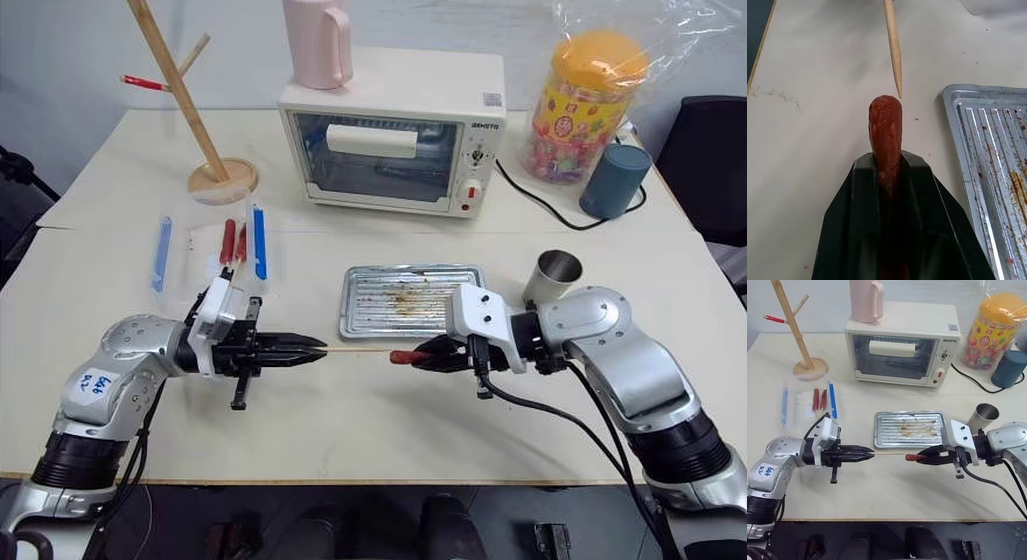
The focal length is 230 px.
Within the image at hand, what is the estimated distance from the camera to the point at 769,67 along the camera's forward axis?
0.217m

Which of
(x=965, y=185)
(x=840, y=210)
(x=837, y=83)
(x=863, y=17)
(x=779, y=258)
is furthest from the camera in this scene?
(x=863, y=17)

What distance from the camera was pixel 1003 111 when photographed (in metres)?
0.223

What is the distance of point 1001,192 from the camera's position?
0.184 m

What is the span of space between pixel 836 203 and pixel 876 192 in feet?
0.042

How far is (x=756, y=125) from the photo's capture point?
0.597 feet

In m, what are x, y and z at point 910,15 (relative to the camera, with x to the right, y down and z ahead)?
(0.029, -0.156, 0.287)

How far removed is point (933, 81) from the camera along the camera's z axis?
236 millimetres

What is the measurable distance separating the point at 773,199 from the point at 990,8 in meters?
0.351

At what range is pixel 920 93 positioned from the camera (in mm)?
226

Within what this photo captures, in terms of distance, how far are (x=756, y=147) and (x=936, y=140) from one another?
147 mm

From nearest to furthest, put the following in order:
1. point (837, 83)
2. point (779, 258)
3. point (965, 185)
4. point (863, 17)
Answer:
point (779, 258) < point (965, 185) < point (837, 83) < point (863, 17)

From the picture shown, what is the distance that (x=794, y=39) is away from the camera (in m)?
0.240

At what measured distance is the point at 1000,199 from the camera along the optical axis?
0.595 feet

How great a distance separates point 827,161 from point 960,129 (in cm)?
11.6

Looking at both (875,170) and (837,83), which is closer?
(875,170)

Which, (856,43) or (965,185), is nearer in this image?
(965,185)

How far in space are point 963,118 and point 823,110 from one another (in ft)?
0.410

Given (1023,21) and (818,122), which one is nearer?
(818,122)

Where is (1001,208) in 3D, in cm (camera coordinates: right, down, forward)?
(8.7, 5.2, 17.8)

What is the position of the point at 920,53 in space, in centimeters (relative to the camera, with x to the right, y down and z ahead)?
(3.7, -9.6, 25.5)

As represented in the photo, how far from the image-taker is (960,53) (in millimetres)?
267

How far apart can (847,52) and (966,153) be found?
0.156 meters
